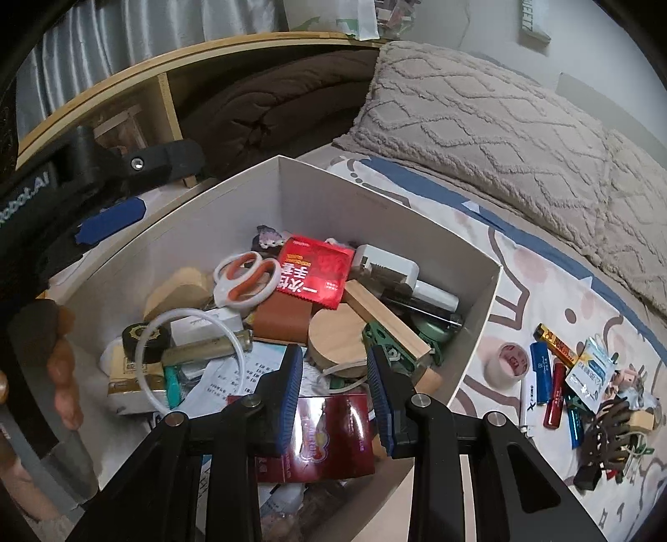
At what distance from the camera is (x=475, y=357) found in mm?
243

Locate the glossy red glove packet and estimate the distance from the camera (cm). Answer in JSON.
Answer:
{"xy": [315, 277], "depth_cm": 22.2}

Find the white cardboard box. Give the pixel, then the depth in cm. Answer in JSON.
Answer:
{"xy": [479, 292], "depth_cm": 20.2}

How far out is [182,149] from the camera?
8.7 cm

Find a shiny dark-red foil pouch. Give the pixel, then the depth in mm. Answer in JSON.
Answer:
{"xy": [316, 442], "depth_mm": 131}

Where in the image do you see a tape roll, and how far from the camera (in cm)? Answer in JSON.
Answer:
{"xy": [506, 362], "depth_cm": 21.7}

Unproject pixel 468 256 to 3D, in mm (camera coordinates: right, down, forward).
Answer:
(112, -26, 195)

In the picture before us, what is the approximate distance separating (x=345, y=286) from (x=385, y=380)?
141 millimetres

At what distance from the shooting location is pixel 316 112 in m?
0.452

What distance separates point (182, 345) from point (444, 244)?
235 mm

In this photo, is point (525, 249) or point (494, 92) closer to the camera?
point (525, 249)

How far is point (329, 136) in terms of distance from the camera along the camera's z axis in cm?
54.4

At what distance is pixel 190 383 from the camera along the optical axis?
0.558 feet

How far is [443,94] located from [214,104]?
1.567 ft

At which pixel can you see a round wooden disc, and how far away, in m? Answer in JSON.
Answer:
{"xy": [337, 338], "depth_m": 0.195}

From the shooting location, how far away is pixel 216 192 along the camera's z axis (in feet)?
0.731

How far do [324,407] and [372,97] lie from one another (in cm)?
64.9

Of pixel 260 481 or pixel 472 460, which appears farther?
pixel 260 481

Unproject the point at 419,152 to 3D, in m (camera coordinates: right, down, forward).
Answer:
(0.181, -0.290, 0.479)

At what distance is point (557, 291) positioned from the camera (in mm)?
268

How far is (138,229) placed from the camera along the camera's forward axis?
0.364m

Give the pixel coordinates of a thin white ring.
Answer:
(190, 358)

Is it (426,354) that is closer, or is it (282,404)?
(282,404)
